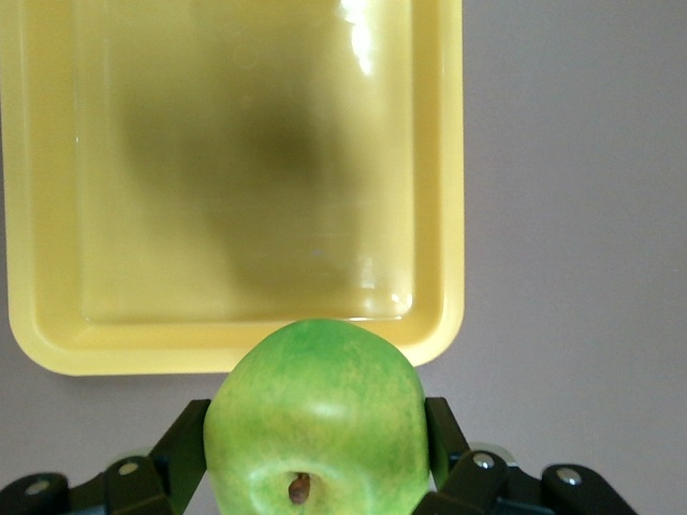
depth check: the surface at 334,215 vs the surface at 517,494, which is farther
the surface at 334,215
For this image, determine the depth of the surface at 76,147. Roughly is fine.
10 in
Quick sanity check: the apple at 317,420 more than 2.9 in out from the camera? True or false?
true
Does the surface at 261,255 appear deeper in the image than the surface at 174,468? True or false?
true
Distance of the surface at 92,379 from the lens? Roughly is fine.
10 in
